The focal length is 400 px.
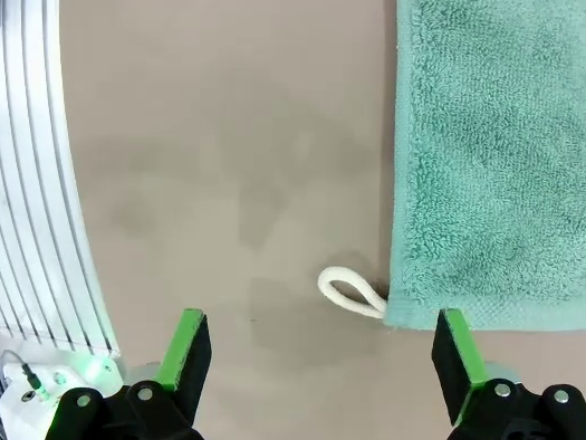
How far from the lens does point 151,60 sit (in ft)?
0.49

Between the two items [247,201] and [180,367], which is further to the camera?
[247,201]

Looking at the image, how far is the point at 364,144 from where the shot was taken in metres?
0.15

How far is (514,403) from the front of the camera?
0.08m

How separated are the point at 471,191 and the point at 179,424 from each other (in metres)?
0.13

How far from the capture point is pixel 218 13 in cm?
13.9

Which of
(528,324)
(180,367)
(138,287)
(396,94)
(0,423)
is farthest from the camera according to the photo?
(0,423)

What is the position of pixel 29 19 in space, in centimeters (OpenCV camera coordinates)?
(-24.9, -18.5, 28.8)

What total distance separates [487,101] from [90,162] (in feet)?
0.56

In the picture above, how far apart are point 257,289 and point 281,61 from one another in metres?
0.10

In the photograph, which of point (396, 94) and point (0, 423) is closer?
point (396, 94)

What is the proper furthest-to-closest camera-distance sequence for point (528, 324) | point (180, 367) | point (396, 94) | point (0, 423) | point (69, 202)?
point (0, 423) → point (69, 202) → point (528, 324) → point (396, 94) → point (180, 367)

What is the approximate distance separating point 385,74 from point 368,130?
2.2 cm

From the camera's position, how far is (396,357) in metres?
0.18

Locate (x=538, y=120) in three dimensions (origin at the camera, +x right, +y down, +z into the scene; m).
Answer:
(0.094, -0.038, 0.133)

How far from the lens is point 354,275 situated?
0.541 ft

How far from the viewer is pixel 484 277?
15.8 cm

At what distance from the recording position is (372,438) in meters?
0.20

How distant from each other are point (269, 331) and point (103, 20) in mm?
159

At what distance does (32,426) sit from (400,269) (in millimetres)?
432

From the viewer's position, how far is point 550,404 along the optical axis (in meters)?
0.08

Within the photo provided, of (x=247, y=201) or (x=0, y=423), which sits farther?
(x=0, y=423)

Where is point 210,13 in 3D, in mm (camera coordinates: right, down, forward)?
(-32, -79, 139)
